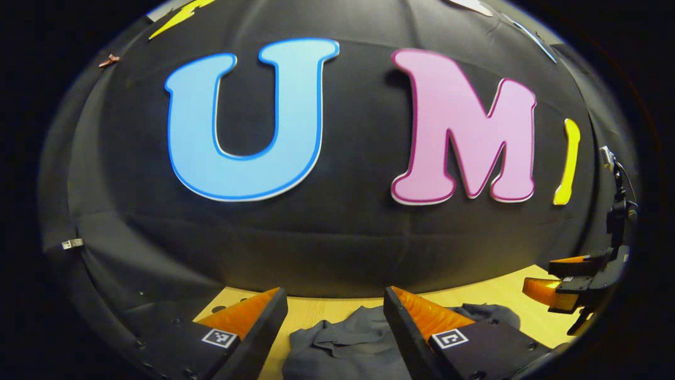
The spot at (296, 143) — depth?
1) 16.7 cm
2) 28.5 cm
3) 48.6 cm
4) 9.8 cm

2)

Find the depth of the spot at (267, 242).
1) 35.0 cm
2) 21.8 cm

1)

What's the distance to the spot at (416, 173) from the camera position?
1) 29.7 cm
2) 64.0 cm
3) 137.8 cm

1)

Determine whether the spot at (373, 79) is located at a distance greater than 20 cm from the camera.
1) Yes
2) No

1)

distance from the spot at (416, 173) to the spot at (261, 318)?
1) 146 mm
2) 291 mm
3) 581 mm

2)

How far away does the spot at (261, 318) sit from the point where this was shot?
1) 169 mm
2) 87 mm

2)

